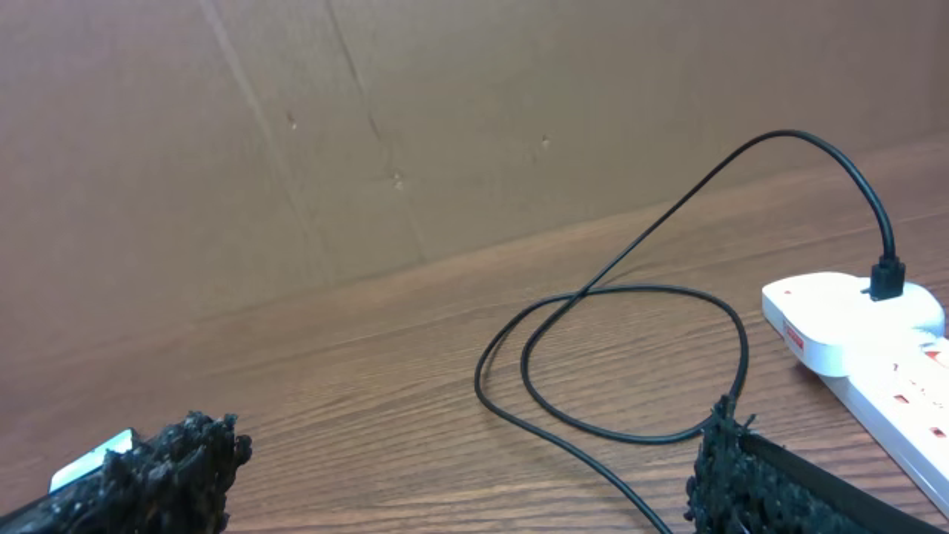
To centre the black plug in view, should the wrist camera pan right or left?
right
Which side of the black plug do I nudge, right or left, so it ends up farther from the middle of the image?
left
